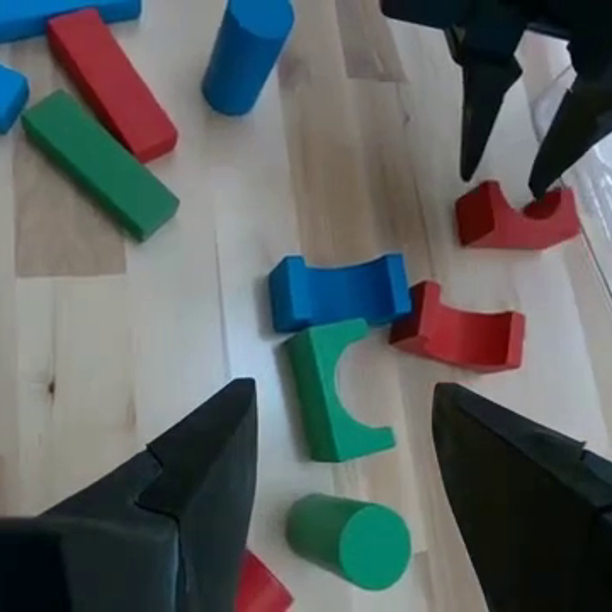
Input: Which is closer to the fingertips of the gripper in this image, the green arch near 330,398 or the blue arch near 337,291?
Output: the green arch
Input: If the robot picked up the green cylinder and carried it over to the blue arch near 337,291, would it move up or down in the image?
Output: up
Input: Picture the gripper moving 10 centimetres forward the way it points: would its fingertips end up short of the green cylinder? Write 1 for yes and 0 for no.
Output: 0
